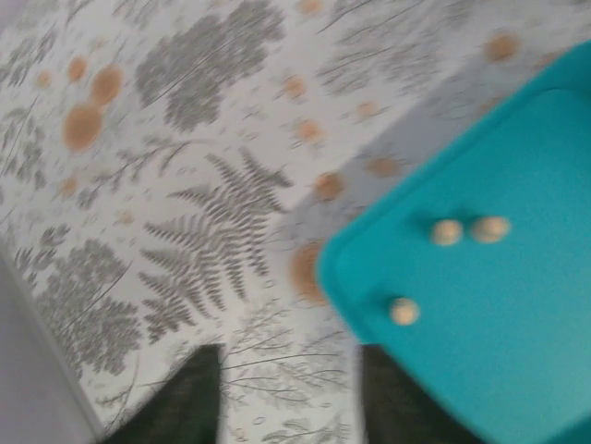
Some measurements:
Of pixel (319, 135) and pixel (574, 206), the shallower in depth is pixel (574, 206).
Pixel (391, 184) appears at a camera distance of 26.0 cm.
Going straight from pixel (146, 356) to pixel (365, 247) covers 17.9 cm.
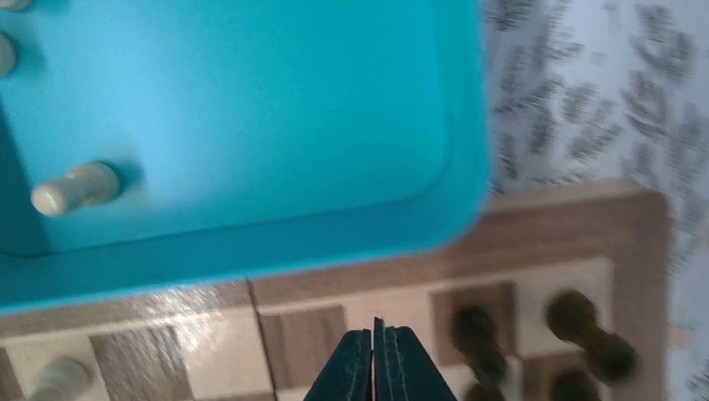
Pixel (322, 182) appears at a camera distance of 16.0 cm.
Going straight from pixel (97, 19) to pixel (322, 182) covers 9.4 cm.
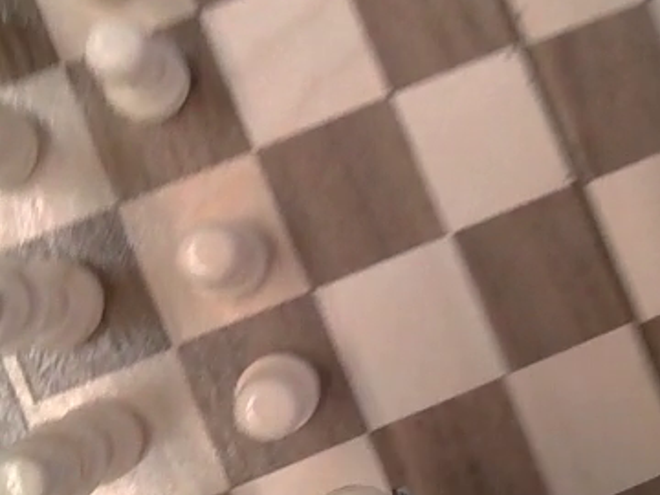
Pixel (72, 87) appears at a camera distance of 16.2 cm.
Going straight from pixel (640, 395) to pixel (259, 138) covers 9.3 cm.
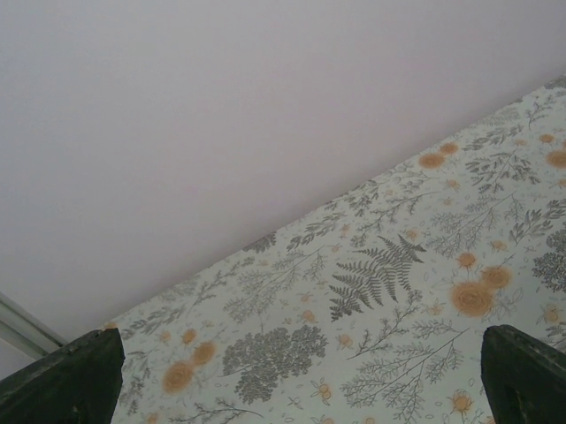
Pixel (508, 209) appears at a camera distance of 50.3 cm.
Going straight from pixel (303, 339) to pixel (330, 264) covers 11.4 cm.
